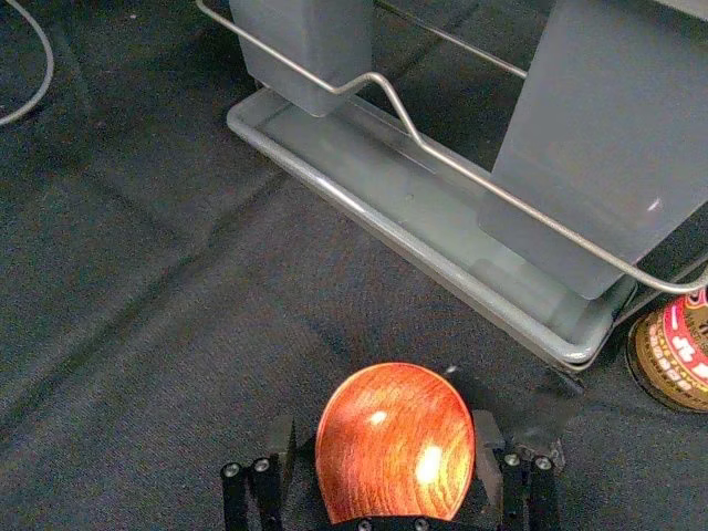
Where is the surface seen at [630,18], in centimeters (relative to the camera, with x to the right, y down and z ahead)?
(6.3, -5.6, 9.8)

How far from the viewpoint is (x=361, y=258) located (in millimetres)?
235

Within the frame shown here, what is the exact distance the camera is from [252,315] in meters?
0.22

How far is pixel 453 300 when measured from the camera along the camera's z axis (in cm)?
22.3

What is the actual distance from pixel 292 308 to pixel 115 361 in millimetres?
91

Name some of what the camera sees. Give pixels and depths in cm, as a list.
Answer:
- tabletop (166, 288): 23.0 cm
- wooden spoon (395, 443): 17.2 cm

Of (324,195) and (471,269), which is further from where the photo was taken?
(324,195)

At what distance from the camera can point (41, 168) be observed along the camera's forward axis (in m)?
0.27

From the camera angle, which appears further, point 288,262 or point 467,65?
point 467,65

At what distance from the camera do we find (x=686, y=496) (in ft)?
0.60

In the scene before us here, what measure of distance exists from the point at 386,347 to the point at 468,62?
0.22 meters

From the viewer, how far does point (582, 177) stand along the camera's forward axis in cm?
13.9

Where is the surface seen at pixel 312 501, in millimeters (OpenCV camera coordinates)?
(-17, 101, 186)

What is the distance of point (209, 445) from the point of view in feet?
0.65

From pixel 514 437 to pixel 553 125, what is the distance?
0.443 feet

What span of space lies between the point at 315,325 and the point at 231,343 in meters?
0.04

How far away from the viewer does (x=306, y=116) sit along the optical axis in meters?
0.27

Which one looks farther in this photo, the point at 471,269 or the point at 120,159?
the point at 120,159
